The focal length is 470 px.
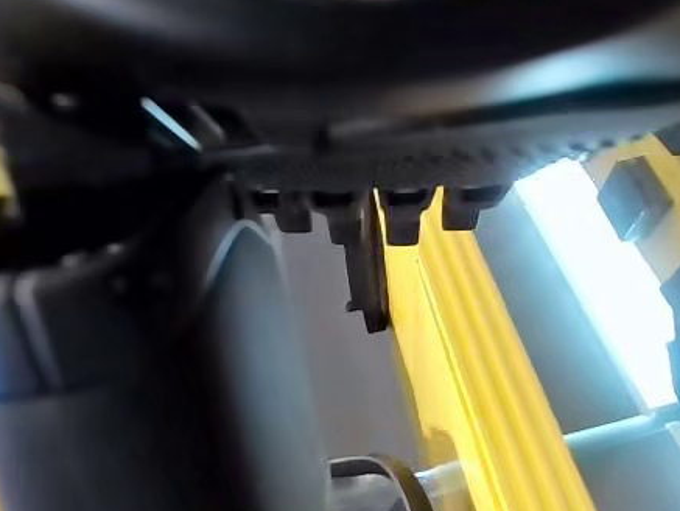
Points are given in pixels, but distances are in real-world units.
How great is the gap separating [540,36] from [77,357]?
0.061 metres

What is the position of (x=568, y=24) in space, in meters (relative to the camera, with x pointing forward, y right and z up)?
(0.056, 0.026, 0.026)

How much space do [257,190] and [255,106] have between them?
0.028 m

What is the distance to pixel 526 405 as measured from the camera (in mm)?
265

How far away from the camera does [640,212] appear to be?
81.5 centimetres

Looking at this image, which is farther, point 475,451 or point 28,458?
point 475,451

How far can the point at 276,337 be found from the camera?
2.65 inches

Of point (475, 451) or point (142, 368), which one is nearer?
point (142, 368)

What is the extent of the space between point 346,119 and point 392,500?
0.358 metres

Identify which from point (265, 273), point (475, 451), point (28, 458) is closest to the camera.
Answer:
point (28, 458)

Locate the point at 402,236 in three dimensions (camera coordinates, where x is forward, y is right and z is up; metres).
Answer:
(0.149, 0.020, 0.006)

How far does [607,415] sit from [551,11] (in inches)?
44.20

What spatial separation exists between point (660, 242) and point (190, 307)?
36.64 inches

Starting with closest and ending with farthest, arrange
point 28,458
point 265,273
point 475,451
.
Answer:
point 28,458 → point 265,273 → point 475,451

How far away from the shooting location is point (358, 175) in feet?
0.270

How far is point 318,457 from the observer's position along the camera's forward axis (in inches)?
2.91

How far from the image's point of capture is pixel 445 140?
2.85 inches

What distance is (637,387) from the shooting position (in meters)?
1.004

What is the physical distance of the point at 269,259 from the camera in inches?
2.98

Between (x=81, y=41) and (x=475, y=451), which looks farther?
(x=475, y=451)

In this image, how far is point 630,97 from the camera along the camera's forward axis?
6.4cm

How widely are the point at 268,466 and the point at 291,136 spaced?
4.6cm

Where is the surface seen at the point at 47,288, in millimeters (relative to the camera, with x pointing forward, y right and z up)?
(42, -26, -3)
